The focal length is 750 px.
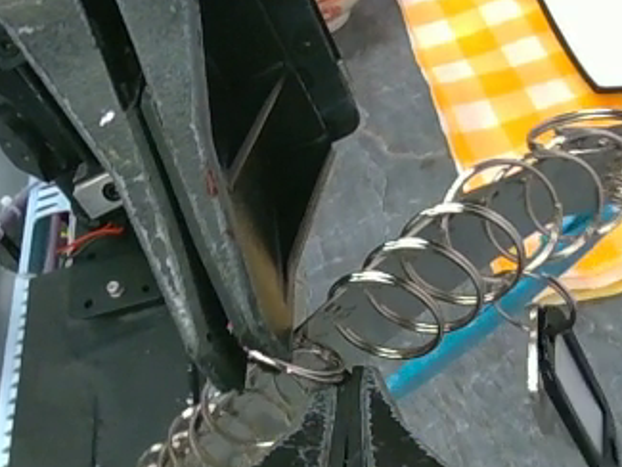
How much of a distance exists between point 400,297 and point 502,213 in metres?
0.024

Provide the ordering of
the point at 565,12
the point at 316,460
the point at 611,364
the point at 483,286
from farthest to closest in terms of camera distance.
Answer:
the point at 565,12 > the point at 611,364 > the point at 483,286 > the point at 316,460

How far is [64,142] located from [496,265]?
0.355 m

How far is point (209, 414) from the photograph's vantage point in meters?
0.145

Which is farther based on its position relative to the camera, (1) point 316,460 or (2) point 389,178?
(2) point 389,178

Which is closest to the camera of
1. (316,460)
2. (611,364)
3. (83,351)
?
(316,460)

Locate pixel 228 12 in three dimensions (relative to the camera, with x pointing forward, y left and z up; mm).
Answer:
(173, 18, 49)

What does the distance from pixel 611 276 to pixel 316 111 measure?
0.898 ft

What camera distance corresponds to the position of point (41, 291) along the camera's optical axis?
51.7 centimetres

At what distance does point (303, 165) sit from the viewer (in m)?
0.181

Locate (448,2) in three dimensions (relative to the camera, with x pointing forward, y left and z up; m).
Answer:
(0.583, -0.107, 0.177)

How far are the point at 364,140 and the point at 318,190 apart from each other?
35.4cm

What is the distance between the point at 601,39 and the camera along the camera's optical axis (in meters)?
0.498

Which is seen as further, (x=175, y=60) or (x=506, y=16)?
(x=506, y=16)

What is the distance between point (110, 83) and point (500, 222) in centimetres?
7.6

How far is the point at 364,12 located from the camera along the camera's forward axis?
614 mm

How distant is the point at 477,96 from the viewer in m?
0.512

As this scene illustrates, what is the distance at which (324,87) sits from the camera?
0.189 metres

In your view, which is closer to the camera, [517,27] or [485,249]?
[485,249]

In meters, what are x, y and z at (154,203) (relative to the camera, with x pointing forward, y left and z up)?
(0.134, 0.027, 0.005)

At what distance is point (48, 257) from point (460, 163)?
0.967 feet

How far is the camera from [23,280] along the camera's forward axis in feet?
1.748

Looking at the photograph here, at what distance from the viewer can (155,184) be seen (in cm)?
13.7
